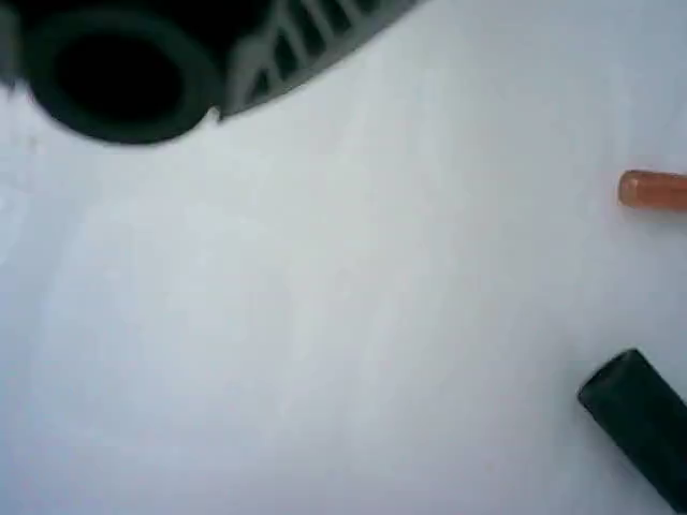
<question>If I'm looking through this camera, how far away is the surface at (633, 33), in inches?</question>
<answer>8.7 in</answer>
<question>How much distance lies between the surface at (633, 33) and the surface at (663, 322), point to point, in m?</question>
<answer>0.140 m</answer>
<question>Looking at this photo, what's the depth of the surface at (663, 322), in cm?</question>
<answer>24.6 cm</answer>
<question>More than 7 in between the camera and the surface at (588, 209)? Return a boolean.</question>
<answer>true</answer>
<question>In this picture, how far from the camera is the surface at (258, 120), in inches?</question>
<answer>9.3 in</answer>
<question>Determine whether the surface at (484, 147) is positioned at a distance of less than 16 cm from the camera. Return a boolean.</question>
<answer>false</answer>
